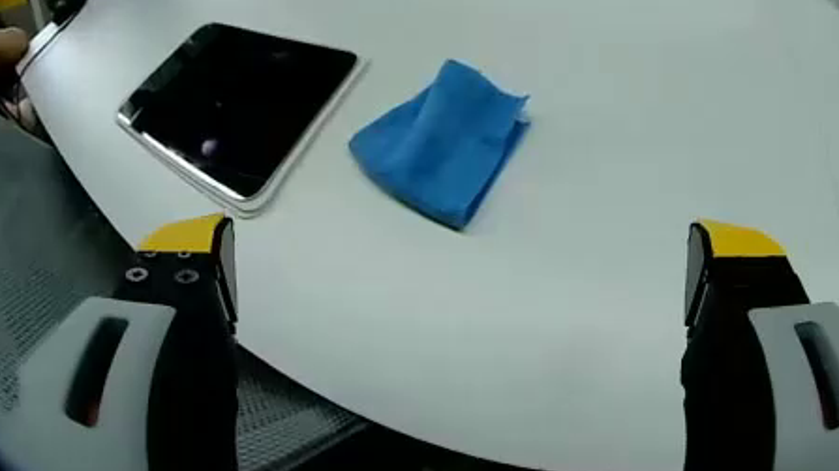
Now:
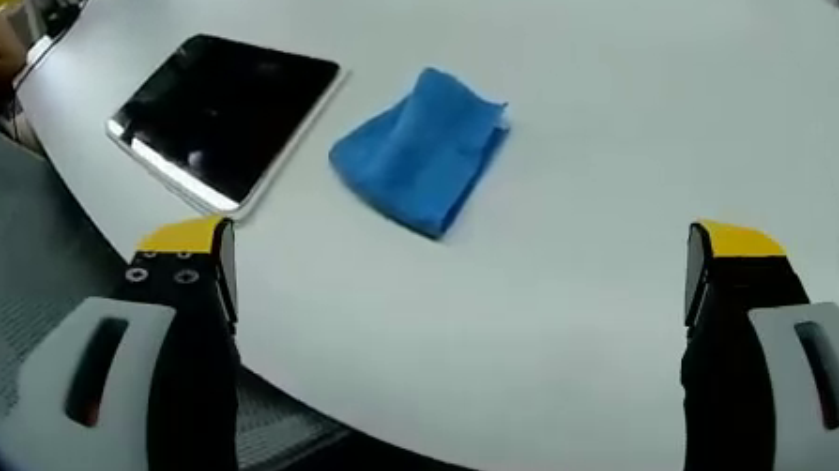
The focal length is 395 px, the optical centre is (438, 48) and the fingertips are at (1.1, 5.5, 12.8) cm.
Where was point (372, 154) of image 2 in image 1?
[396, 143]
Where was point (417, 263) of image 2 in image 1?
[434, 256]
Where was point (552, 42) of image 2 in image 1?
[568, 37]
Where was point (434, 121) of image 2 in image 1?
[456, 112]
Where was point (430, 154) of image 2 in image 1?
[454, 145]
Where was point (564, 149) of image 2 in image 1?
[581, 143]
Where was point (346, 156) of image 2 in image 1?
[367, 146]
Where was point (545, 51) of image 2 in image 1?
[561, 46]
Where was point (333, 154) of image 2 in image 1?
[353, 144]
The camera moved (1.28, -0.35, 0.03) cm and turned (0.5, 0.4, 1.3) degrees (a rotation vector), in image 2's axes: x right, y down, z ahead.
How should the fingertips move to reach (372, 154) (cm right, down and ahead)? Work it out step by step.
Same point in image 1: (396, 143)
Lens distortion: too large to triangulate
Depth ≈ 24.0 cm
Right of the camera ≈ -4.1 cm
Down from the camera ≈ 6.7 cm
From the fingertips = (right, down, depth) - fingertips = (-4.1, 6.7, 24.0) - (1.1, 5.5, 12.8) = (-5.2, 1.2, 11.2) cm
Would the fingertips close on that exact spot? no
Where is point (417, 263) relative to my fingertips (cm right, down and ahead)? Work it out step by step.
Same point in image 1: (434, 256)
Lens distortion: too large to triangulate
Depth ≈ 19.1 cm
Right of the camera ≈ -1.1 cm
Down from the camera ≈ 11.7 cm
From the fingertips = (right, down, depth) - fingertips = (-1.1, 11.7, 19.1) - (1.1, 5.5, 12.8) = (-2.2, 6.2, 6.3) cm
Would the fingertips close on that exact spot? no
